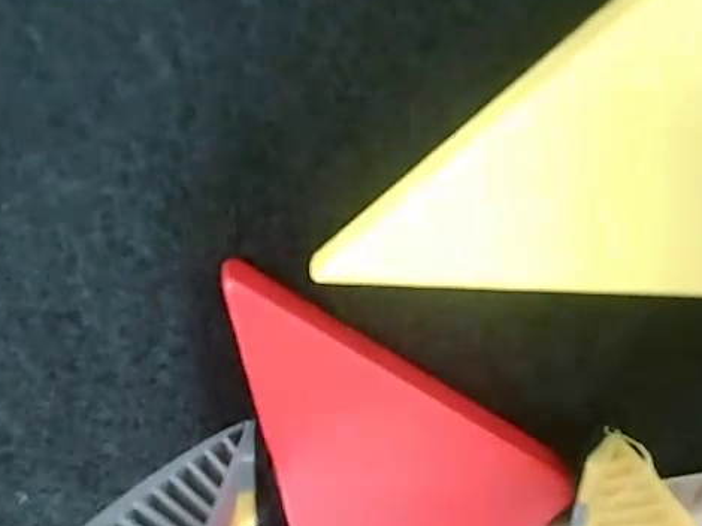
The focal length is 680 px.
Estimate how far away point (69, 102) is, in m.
0.086
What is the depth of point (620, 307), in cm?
9.9
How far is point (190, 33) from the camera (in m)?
0.082
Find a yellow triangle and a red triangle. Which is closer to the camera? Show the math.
Yellow triangle: at (610, 178), depth ≈ 7.5 cm
Red triangle: at (372, 492), depth ≈ 10.7 cm
Depths: 7.5 < 10.7
Closer to the camera: yellow triangle
